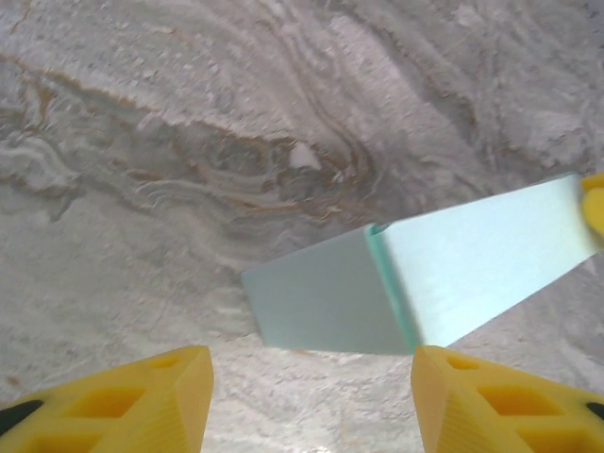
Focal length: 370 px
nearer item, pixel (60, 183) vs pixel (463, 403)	pixel (463, 403)
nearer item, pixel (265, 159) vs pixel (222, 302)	pixel (222, 302)
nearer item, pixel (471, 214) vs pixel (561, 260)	pixel (471, 214)
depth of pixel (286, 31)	24.6 centimeters
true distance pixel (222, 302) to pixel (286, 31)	18.2 centimeters
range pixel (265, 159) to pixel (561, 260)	15.6 centimeters
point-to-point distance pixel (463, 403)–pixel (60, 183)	17.1 centimeters
